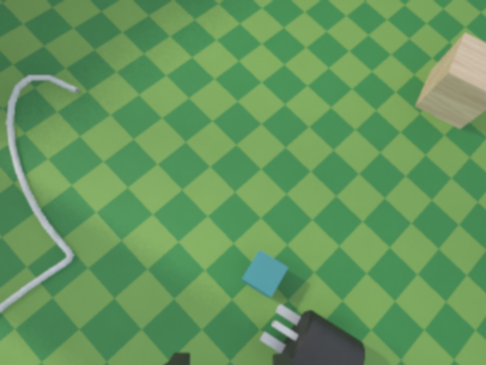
[request] How far would my fingertips travel in a straight line to get to the block at (466, 81)?
(A) 27.5 cm
(B) 41.9 cm
[reply] A
[request] Work out how the tool tip must move in its own frame to touch the cube at (263, 274).
(A) right by 1.7 cm, then down by 2.3 cm, then forward by 8.1 cm
(B) right by 1.7 cm, then up by 2.3 cm, then forward by 8.1 cm
[reply] B
[request] I need to line up with the charger at (320, 352). How far sideways?
(A) right by 5.1 cm
(B) left by 5.1 cm
[reply] A
[request] How far does the point at (478, 243) sit to either side of the jaws?
(A) right by 20.1 cm
(B) left by 20.1 cm
[reply] A
[request] What vertical correction in the tool frame aligns the tool tip with the point at (478, 243)?
(A) up by 4.0 cm
(B) down by 4.0 cm
[reply] A
[request] If we only count the gripper's forward direction, how far is the charger at (320, 352) from the fingertips?
(A) 5.4 cm
(B) 2.9 cm
[reply] A
